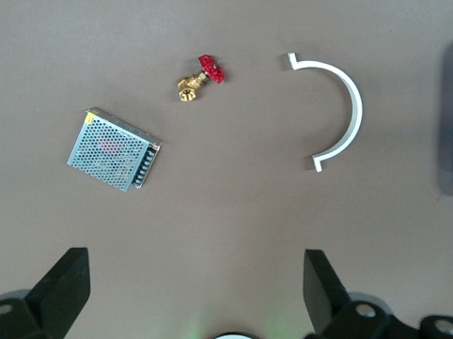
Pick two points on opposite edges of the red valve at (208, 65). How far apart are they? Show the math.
True span: about 4.8 cm
Endpoints: (202, 56), (221, 81)
Span in the image = sqrt((221 - 202)^2 + (81 - 56)^2) = 31 px
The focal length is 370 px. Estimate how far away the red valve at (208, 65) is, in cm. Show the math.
Distance = focal length * true span / span in the image = 370 * 4.8 / 31 = 57.3 cm
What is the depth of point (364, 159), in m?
0.61
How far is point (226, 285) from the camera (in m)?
0.68
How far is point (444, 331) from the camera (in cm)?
9.3
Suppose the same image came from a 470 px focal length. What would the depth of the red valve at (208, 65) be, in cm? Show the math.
Distance = focal length * true span / span in the image = 470 * 4.8 / 31 = 72.8 cm
